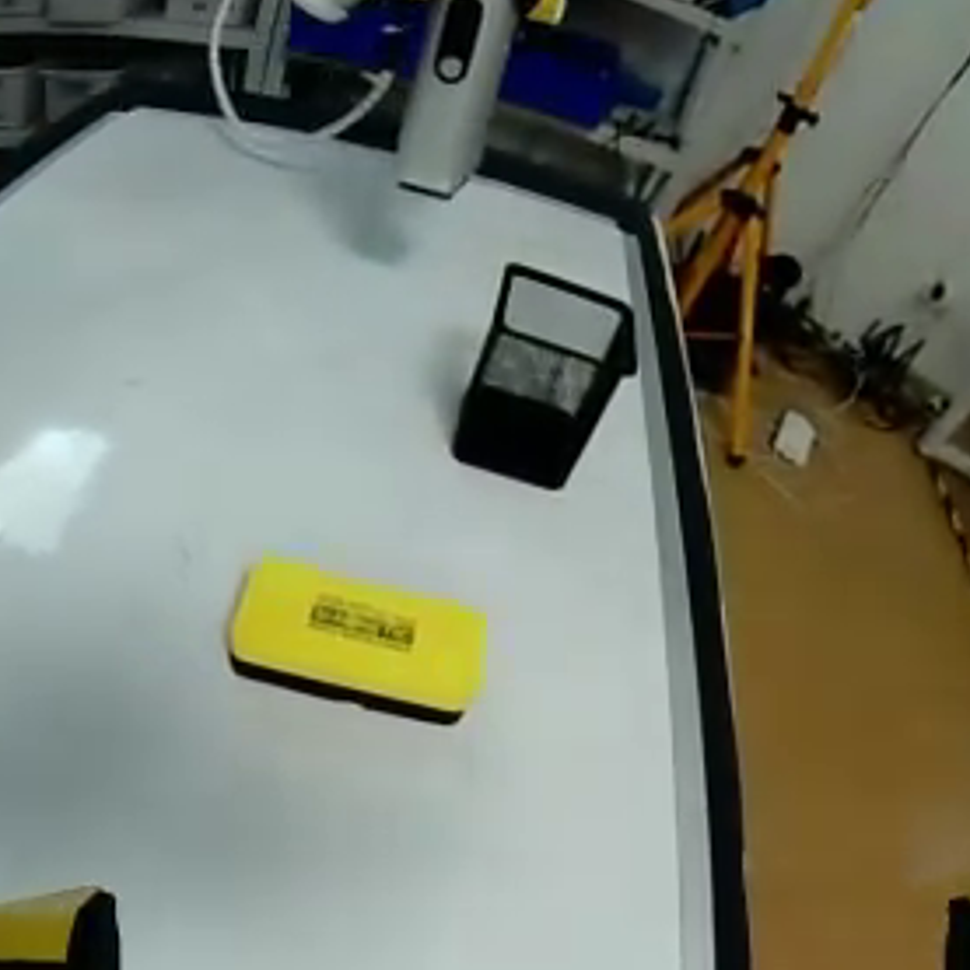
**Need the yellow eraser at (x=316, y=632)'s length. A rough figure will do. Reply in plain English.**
Approximately 0.11 metres.

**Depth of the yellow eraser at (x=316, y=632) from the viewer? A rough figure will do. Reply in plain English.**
Maybe 0.30 metres.

